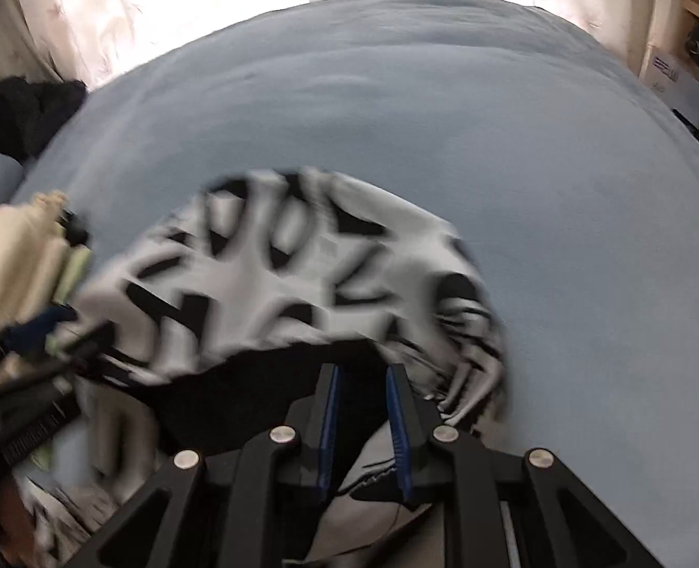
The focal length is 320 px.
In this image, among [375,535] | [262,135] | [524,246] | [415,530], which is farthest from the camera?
[262,135]

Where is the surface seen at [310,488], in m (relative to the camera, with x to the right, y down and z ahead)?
(-0.010, 0.048, 0.064)

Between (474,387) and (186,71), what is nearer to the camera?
(474,387)

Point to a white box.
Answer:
[677,79]

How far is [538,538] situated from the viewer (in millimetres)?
40

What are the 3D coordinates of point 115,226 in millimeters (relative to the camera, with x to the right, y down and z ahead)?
(-242, -61, 260)

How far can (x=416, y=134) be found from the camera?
0.770 feet

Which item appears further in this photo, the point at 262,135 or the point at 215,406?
the point at 262,135

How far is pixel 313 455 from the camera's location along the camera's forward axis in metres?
0.072

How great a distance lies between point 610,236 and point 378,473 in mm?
215

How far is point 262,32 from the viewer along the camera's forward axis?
0.441 metres

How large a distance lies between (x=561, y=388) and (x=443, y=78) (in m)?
0.302

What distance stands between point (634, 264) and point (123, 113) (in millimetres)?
738

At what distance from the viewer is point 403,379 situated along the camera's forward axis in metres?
0.104

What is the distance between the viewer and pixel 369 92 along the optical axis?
27.3cm

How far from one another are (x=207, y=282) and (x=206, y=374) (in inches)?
1.98

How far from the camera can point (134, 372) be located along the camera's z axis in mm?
146

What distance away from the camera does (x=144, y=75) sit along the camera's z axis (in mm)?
512
